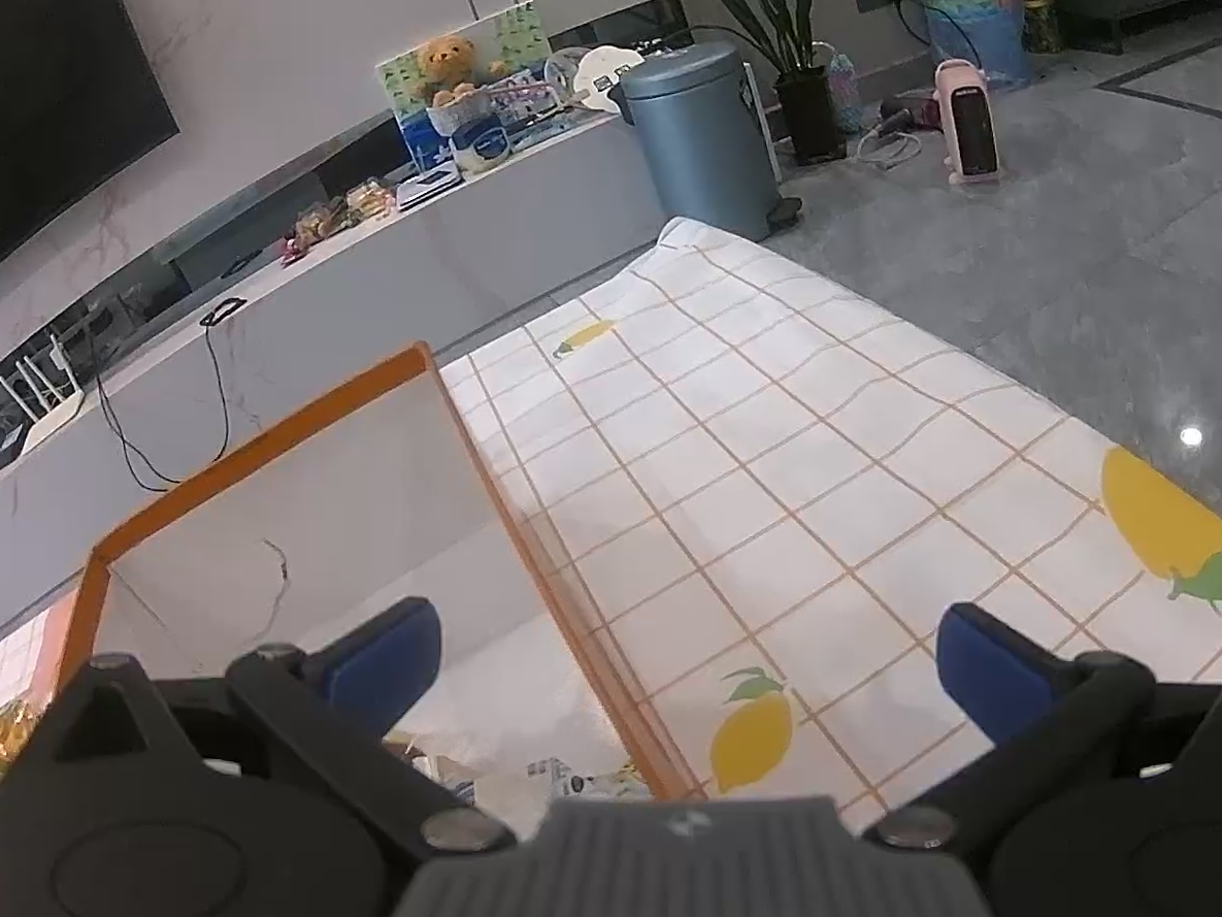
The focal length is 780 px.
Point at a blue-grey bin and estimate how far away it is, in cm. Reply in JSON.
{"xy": [704, 142], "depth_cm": 139.7}
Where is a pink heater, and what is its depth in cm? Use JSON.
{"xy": [967, 137], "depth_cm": 138.8}
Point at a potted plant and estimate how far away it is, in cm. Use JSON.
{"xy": [797, 29], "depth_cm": 165.2}
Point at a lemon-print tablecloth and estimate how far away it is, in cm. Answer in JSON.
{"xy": [807, 452], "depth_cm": 38.0}
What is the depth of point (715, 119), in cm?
137.7
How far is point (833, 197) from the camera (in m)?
1.592
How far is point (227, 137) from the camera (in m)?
1.395
